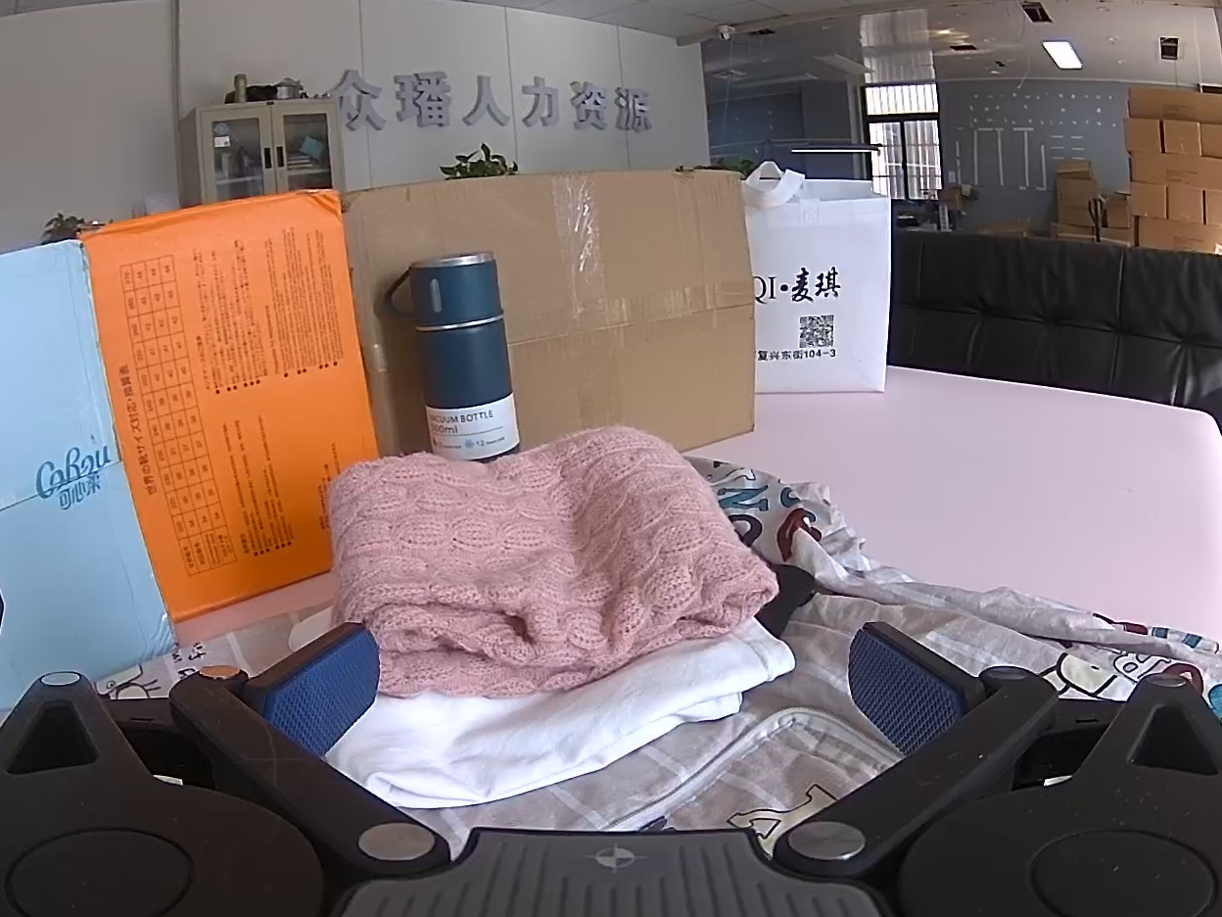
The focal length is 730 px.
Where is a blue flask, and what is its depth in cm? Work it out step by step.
Location: (463, 361)
Edge pixels: (418, 365), (509, 352)
Size in the image = √((509 - 418)² + (365 - 352)²) = 92 px
Real size ≈ 6.5 cm
Distance from the camera = focal length × real size / size in the image = 730 × 6.5 / 92 = 51.6 cm
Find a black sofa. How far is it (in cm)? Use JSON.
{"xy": [1124, 332], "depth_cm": 137.3}
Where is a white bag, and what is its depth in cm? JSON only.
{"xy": [821, 293], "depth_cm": 83.7}
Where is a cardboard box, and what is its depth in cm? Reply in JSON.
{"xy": [556, 303], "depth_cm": 61.7}
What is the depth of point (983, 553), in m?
0.46
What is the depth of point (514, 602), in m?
0.32
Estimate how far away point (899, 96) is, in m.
5.63
